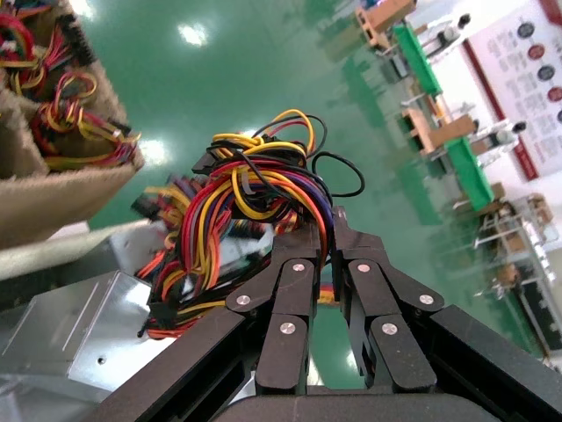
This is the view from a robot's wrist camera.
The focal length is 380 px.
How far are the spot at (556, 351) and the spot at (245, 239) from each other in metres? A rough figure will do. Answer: Estimated: 6.4 m.
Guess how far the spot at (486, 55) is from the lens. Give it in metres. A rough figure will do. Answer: I'd estimate 5.8 m.
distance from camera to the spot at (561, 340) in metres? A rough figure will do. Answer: Somewhere near 5.1 m.
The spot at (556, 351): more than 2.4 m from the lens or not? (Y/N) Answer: Y
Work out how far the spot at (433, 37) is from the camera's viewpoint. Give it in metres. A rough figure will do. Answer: Maybe 5.7 m.
